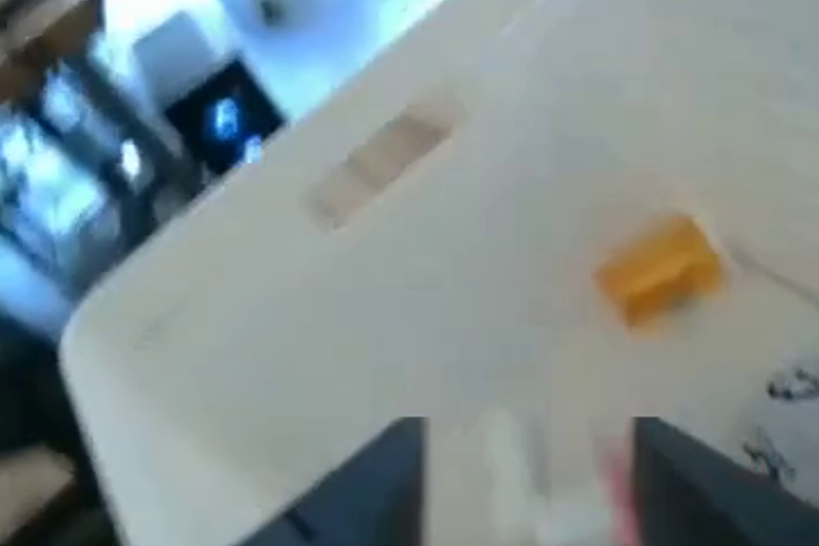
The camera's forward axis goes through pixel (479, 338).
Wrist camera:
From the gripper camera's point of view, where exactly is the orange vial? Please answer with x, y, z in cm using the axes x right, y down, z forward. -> (10.3, -3.9, 40.9)
